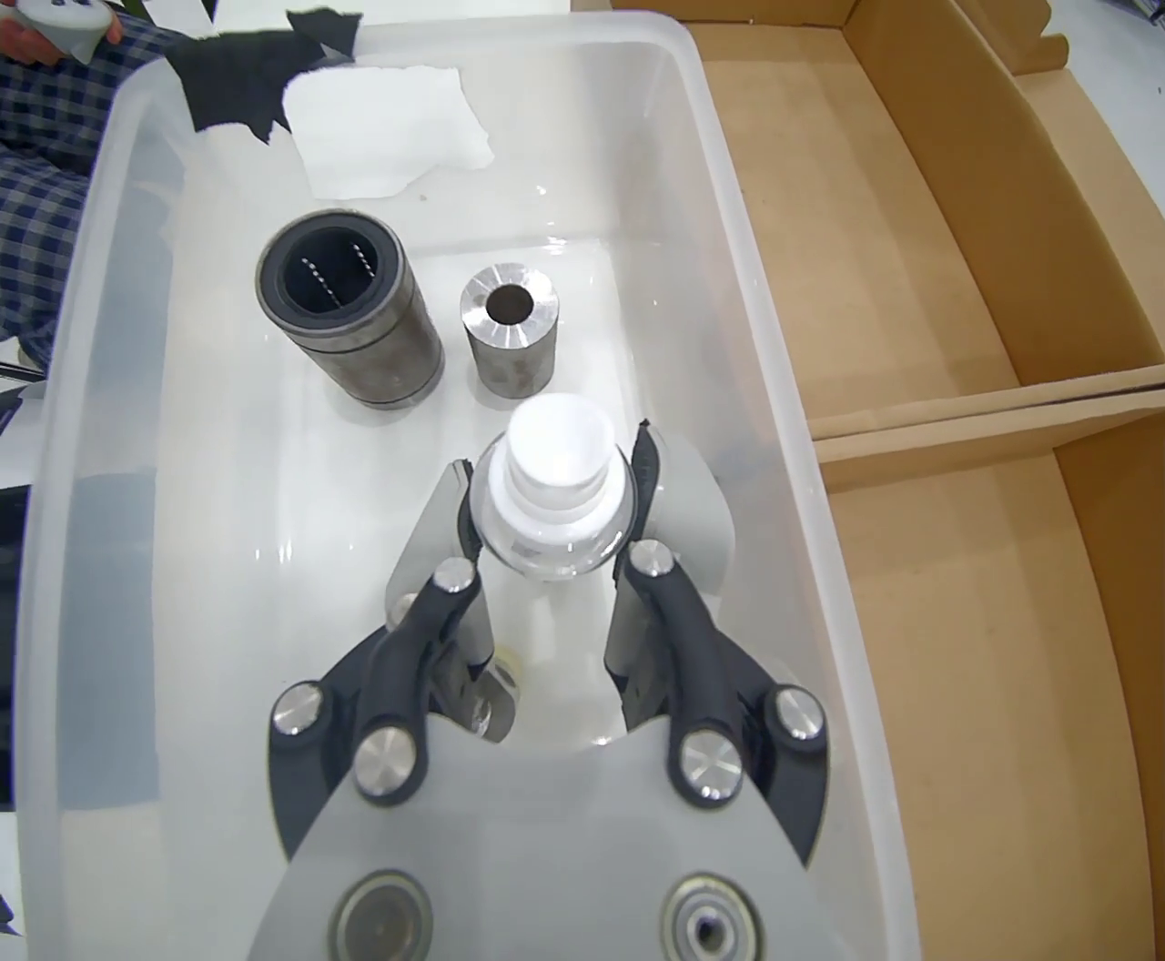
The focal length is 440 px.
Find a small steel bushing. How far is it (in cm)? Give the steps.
Position in the image: (508, 333)
Opposite edges: (465, 331), (557, 331)
Span in the image = 557 - 465 = 92 px
Actual span ≈ 3.5 cm
Depth = focal length · actual span / span in the image = 440 · 3.5 / 92 = 16.7 cm
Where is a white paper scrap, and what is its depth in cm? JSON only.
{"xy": [382, 126], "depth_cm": 16.4}
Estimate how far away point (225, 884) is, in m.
0.16
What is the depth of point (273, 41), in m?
0.13
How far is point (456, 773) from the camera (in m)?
0.06
